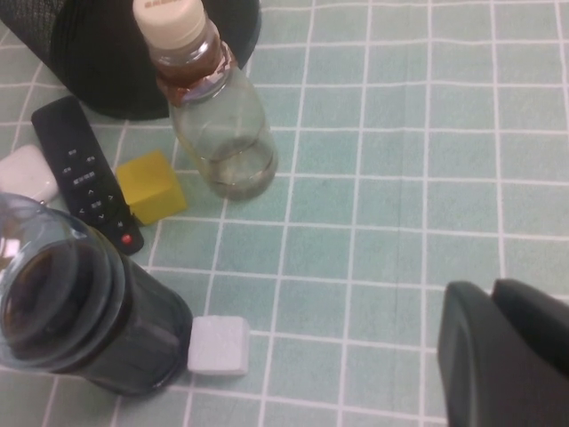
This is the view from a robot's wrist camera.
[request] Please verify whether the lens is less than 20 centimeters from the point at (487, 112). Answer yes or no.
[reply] No.
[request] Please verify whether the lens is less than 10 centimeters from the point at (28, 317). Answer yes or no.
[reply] No.
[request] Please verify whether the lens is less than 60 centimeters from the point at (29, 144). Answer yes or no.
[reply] Yes.
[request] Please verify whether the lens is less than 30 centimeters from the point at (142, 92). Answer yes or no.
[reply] No.
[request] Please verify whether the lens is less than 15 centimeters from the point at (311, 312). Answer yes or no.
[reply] No.
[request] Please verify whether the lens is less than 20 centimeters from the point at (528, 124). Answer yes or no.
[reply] No.
